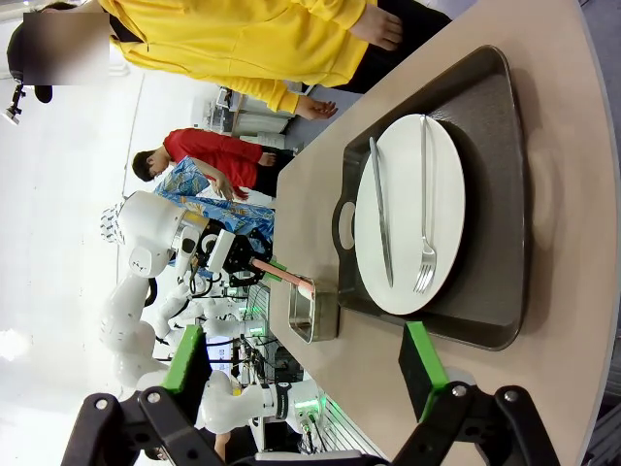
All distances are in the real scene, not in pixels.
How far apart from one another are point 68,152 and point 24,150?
0.766 m

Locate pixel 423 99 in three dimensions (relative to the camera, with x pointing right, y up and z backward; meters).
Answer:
(0.139, 0.173, -0.401)

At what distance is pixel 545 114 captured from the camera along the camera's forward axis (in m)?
0.253

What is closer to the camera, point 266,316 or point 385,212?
point 385,212

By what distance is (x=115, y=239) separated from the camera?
1.610m

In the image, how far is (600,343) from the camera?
190 millimetres

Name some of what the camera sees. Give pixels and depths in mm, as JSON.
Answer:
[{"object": "bench", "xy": [582, 292], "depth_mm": 214}, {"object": "dark tray", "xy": [495, 194], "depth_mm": 311}, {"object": "plate", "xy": [412, 215], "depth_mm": 427}]

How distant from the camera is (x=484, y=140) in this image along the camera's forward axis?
12.81 inches

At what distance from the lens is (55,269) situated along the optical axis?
3.866m

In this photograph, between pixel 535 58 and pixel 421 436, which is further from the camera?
pixel 535 58

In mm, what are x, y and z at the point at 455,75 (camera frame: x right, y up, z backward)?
(159, 181, -339)

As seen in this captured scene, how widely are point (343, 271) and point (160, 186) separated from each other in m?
1.442

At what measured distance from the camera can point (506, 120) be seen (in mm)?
295

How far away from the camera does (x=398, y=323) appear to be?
45.2 cm

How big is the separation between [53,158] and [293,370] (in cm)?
429.6

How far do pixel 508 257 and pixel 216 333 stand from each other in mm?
2088

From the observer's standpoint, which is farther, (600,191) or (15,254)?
(15,254)

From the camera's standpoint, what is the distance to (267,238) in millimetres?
1869
